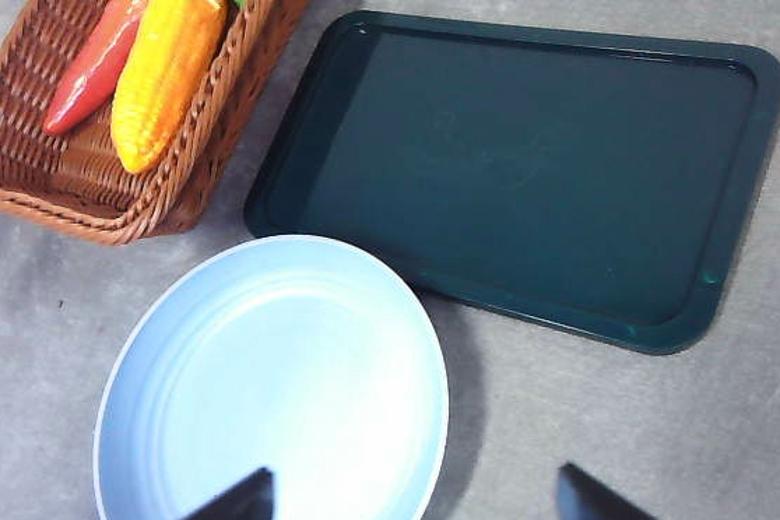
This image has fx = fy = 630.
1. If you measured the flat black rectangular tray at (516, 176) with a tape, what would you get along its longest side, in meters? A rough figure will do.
0.27 m
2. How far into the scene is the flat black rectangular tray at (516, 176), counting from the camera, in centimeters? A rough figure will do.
33 cm
